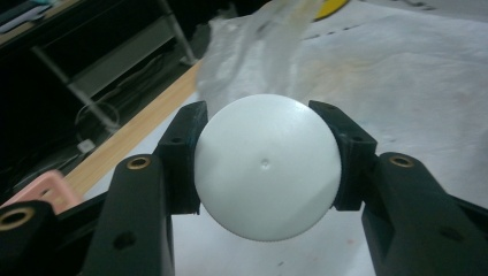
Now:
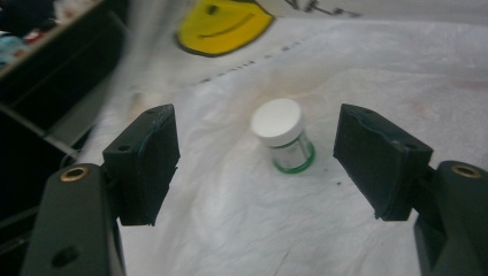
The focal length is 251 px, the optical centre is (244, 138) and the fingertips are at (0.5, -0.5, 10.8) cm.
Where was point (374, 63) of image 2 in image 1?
[423, 51]
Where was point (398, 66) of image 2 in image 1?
[443, 54]
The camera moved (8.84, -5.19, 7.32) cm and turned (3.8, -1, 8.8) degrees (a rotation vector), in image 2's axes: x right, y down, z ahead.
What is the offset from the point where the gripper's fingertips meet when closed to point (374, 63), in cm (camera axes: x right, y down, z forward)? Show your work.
In image 1: (423, 51)
Lens distortion: small
Corrected for the turn = (423, 51) rotated by (-3.8, 1, -8.8) degrees = (411, 42)
Parallax in x = 411 - 374 = 37 px
Pixels from centre = 411 - 244 = 167 px
Depth = (focal length * move right - pixels from centre * move ahead) / parallax = (251 * 8.84 - 167 * 7.32) / 37 = (2218.84 - 1222.44) / 37 = 996.4 / 37 = 26.9 cm
Right of the camera ≈ 14.1 cm
Down from the camera ≈ -8.1 cm
From the fingertips = (right, down, depth) - fingertips = (14.1, -8.1, 26.9) - (0.5, -0.5, 10.8) = (13.6, -7.6, 16.1) cm
Between the fingers? no
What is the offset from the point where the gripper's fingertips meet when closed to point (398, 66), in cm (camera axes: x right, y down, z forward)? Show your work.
In image 1: (443, 54)
Lens distortion: small
Corrected for the turn = (443, 54) rotated by (-3.8, 1, -8.8) degrees = (432, 42)
Parallax in x = 432 - 398 = 34 px
Pixels from centre = 432 - 244 = 188 px
Depth = (focal length * move right - pixels from centre * move ahead) / parallax = (251 * 8.84 - 188 * 7.32) / 34 = (2218.84 - 1376.16) / 34 = 842.68 / 34 = 24.8 cm
Right of the camera ≈ 15.5 cm
Down from the camera ≈ -7.2 cm
From the fingertips = (right, down, depth) - fingertips = (15.5, -7.2, 24.8) - (0.5, -0.5, 10.8) = (15.0, -6.7, 14.0) cm
Between the fingers? no
